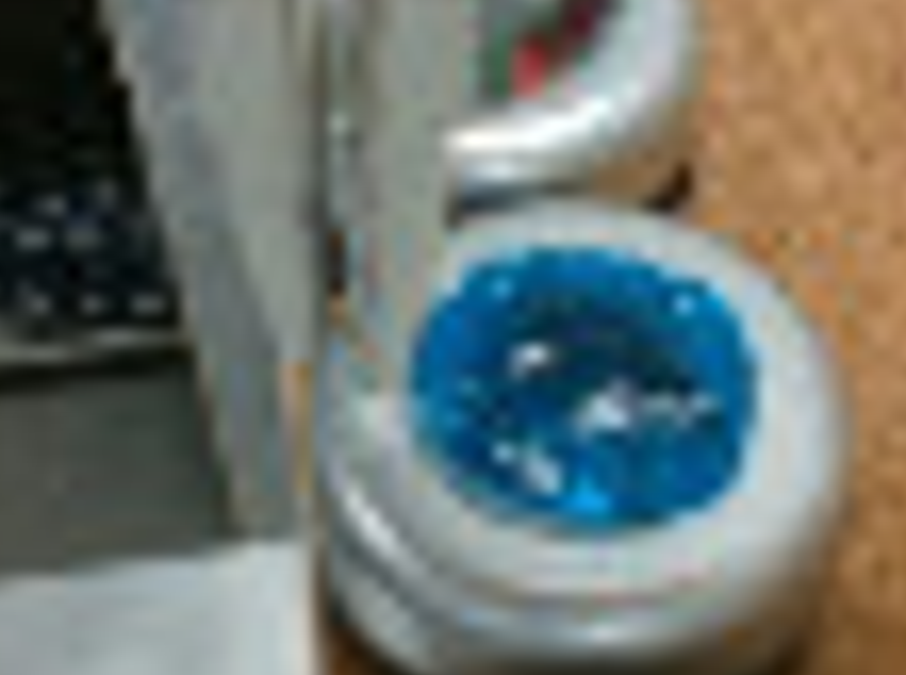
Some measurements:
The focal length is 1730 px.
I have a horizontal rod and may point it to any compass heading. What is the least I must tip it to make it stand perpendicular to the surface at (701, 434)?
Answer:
67 degrees
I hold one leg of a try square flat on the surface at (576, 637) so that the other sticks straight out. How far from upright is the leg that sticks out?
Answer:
56 degrees
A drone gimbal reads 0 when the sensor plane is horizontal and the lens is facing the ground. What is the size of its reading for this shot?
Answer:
38 degrees
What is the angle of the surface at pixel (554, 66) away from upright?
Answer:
85 degrees
